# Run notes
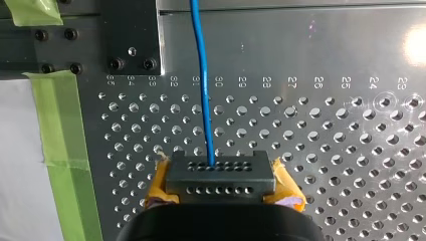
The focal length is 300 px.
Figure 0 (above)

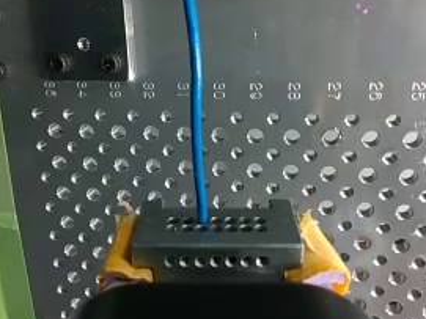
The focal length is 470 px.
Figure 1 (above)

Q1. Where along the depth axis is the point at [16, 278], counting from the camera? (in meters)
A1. about 0.322 meters

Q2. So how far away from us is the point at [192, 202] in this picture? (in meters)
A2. about 0.278 meters

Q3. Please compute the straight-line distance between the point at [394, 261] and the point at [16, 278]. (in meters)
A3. about 0.243 meters

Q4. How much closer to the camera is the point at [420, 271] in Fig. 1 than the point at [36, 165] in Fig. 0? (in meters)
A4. 0.057 meters

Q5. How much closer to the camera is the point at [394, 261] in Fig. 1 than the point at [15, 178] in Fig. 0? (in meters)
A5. 0.068 meters

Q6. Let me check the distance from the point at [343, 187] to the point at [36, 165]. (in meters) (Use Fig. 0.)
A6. about 0.305 meters

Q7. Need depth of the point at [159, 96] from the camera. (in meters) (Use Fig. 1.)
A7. about 0.263 meters

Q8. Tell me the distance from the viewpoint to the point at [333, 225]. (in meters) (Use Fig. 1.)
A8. about 0.266 meters

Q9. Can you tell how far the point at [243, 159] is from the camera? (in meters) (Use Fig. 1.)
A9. about 0.264 meters

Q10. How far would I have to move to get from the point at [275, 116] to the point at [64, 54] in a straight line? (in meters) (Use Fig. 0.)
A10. about 0.196 meters

